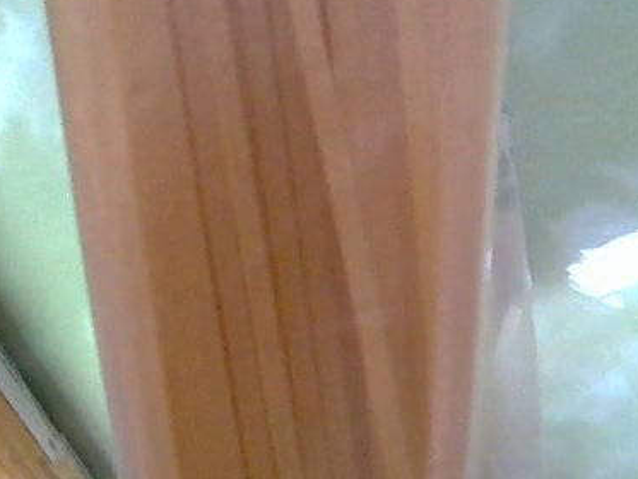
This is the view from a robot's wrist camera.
Compare the depth of pixel (337, 240) and pixel (609, 423); which is closer to the camera?
pixel (337, 240)
Give the depth of pixel (23, 76) relative to the camera. I need it in cm.
around 13.3cm
Please tell me the depth of pixel (28, 82) as seen from the camera. I need it in cm.
around 13.3cm
How far is pixel (602, 390) from me, looking through this camera in cm?
around 13.6cm
From the camera, how far is pixel (84, 336) in cm?
around 14.8cm
Please verify whether the lens is less than 26cm from pixel (41, 65). Return a boolean.
true
